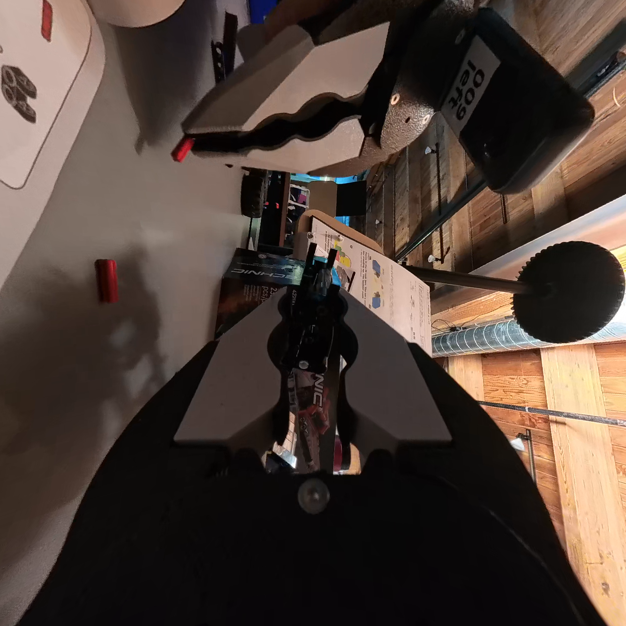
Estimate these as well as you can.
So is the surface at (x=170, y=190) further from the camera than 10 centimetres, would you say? Yes
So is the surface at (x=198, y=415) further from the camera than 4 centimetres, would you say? Yes
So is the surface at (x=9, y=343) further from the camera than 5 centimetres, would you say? Yes
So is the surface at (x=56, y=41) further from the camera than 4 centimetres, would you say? Yes
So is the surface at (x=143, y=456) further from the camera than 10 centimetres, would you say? No
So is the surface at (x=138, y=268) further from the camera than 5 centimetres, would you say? Yes
